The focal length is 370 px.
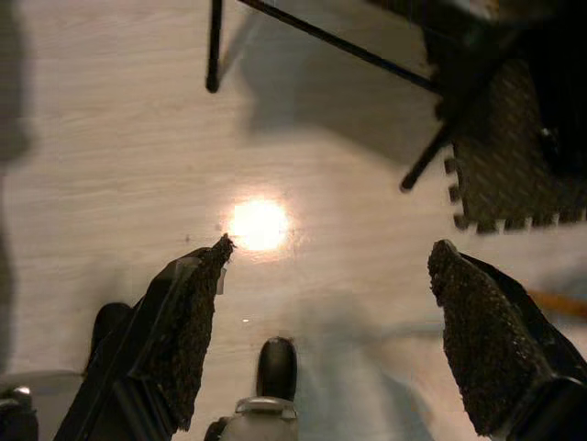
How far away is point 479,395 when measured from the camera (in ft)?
0.265

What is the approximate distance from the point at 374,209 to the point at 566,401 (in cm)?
66.0

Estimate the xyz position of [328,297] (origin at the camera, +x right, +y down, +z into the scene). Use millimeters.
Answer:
(68, 145, 674)

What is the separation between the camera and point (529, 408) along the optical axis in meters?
0.068

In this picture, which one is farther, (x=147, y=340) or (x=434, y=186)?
(x=434, y=186)

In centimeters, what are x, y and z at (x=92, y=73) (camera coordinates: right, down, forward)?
(-42.1, -30.4, 79.4)

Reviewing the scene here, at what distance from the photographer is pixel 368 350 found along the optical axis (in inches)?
25.81

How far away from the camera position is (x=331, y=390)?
0.644 metres

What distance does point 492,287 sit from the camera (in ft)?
0.267

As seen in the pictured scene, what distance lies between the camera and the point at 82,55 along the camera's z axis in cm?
80.3

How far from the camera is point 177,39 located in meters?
0.783

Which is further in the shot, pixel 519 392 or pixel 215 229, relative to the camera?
pixel 215 229

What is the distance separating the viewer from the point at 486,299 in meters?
0.082

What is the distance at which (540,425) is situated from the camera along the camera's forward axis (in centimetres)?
6.8

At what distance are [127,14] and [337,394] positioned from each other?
0.863 metres

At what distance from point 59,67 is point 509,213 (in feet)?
3.200

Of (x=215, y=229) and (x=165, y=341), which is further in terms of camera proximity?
(x=215, y=229)

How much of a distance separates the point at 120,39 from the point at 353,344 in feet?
2.543

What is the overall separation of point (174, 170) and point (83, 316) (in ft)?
1.002

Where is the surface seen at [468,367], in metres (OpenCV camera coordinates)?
(0.041, 0.035, 0.086)
